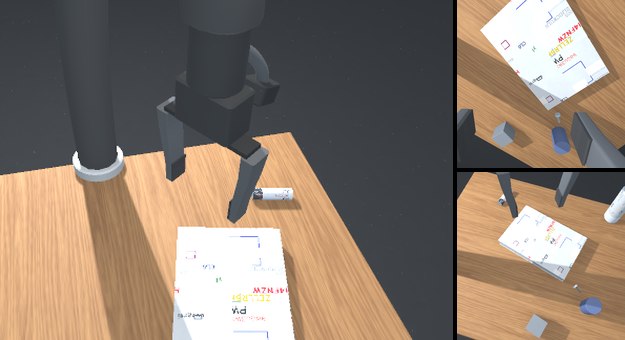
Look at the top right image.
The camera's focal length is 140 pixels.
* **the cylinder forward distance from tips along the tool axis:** 17.5cm
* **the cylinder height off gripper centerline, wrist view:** 19.1cm down
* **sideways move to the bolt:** 8.3cm to the right
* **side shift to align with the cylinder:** 8.6cm to the right
